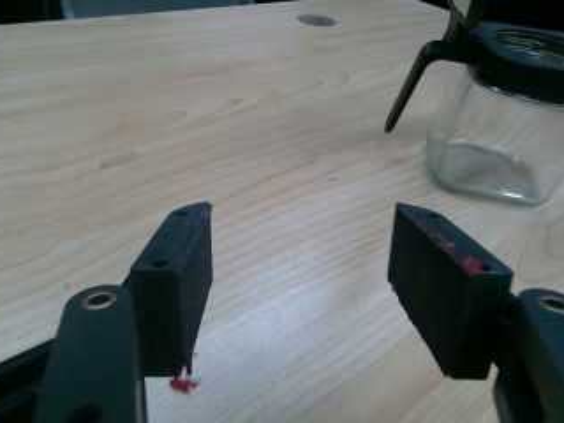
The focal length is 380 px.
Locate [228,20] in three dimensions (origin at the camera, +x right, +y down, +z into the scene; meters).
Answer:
(-0.064, -0.227, 0.451)

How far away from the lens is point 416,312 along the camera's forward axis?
0.292ft

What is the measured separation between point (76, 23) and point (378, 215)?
37.6 cm

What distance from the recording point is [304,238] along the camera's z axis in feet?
0.646

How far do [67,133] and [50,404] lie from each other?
23.9 cm

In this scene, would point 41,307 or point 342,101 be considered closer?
point 41,307

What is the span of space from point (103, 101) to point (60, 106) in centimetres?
2.9

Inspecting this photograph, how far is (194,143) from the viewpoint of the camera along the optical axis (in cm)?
25.0

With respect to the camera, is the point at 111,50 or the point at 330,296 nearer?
the point at 330,296

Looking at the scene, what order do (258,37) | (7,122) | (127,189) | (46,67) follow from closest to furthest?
(127,189), (7,122), (46,67), (258,37)

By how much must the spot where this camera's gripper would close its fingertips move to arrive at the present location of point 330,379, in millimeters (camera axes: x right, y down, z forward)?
(14, 55, 29)

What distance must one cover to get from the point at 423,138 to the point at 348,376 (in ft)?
0.665

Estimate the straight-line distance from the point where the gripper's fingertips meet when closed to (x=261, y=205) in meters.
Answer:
0.101

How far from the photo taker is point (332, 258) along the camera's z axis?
189 millimetres

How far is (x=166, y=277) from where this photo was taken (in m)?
0.070

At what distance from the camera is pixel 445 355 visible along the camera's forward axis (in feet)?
0.255

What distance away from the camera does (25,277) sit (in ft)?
0.521

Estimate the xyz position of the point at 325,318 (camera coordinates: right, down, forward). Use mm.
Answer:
(18, 45, 163)

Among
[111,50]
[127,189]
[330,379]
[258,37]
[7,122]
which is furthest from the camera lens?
[258,37]

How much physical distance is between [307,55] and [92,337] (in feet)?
1.268

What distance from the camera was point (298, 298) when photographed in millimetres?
169

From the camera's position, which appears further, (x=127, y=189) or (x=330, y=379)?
(x=127, y=189)

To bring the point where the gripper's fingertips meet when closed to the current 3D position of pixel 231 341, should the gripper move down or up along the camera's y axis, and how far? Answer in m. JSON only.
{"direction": "down", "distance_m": 0.043}

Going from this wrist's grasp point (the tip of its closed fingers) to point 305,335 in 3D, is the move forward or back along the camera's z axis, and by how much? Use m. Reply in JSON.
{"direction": "forward", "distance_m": 0.042}

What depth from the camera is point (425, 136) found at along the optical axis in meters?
0.292

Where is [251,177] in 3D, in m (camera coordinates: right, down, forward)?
(-0.019, -0.021, 0.230)

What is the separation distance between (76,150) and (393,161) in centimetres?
20.4
